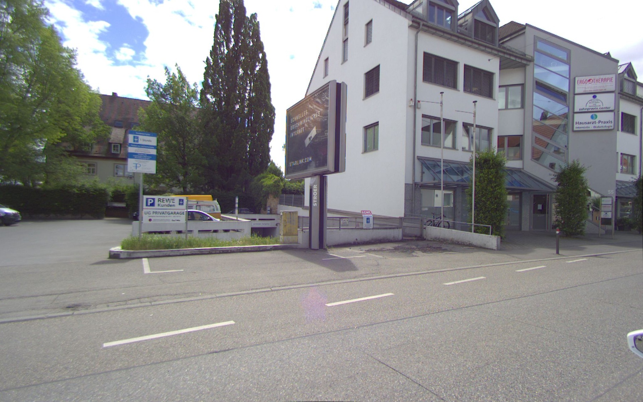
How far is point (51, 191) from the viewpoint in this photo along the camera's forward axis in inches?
1241

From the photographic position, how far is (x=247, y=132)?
40766 millimetres

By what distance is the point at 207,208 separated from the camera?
2088 cm

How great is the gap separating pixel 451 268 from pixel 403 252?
2462 millimetres

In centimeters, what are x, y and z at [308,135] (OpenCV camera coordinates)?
(-57, -238, 1196)

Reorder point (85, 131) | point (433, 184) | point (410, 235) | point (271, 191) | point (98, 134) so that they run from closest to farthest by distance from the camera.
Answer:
point (410, 235) → point (433, 184) → point (271, 191) → point (85, 131) → point (98, 134)

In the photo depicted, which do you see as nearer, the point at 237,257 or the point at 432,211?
the point at 237,257

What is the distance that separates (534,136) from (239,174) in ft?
104

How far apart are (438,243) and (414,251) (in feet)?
7.27

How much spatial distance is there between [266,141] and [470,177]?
34450 mm

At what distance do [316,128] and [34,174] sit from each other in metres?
33.6

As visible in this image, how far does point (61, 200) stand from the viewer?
32.0 metres

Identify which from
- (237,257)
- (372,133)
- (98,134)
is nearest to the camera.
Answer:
(237,257)

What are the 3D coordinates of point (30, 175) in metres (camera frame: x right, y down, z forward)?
(-27.39, -2.52, 30.84)

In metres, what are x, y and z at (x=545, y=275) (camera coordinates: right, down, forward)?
(5.12, 1.60, 7.62)

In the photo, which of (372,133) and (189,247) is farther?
(372,133)

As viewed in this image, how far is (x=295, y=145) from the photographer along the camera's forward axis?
41.8ft

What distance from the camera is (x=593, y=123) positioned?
1974 cm

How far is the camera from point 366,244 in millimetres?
12256

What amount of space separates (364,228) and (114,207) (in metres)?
34.4

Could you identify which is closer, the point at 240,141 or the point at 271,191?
the point at 271,191

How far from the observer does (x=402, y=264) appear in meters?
8.57

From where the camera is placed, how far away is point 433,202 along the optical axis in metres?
18.3
